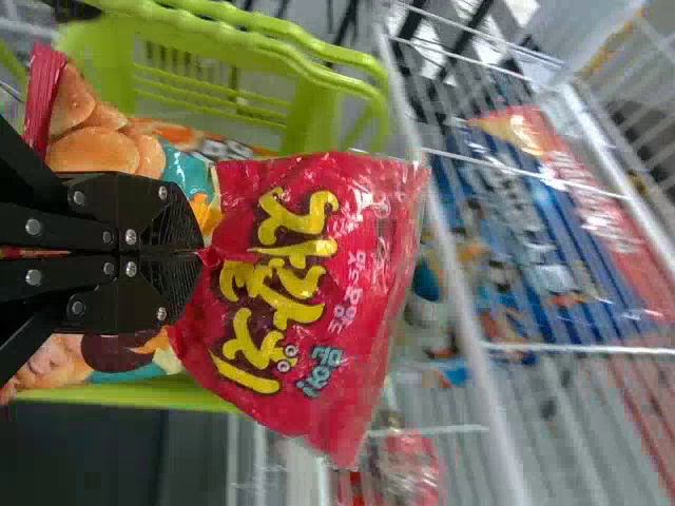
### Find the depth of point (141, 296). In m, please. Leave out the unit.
0.137

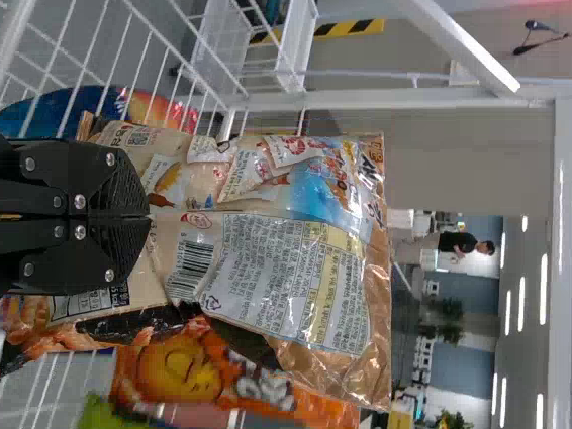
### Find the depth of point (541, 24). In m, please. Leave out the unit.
1.566

